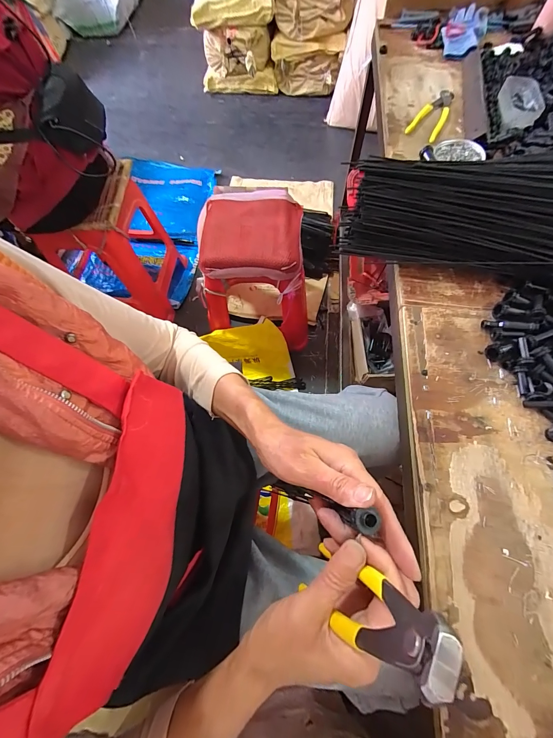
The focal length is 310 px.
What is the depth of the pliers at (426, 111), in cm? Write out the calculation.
Opposite edges: (454, 96), (427, 142)
Physical size across the line of sight ≈ 10.9 cm
Size in the image = √((454 − 427)² + (142 − 96)²) = 53 px
Depth = focal length × physical size ÷ size in the image = 310 × 10.9 ÷ 53 = 63.8 cm
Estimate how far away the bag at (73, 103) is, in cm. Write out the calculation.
Opposite edges: (69, 67), (69, 152)
Physical size across the line of sight ≈ 21.0 cm
Size in the image = 152 − 67 = 85 px
Depth = focal length × physical size ÷ size in the image = 310 × 21.0 ÷ 85 = 76.6 cm
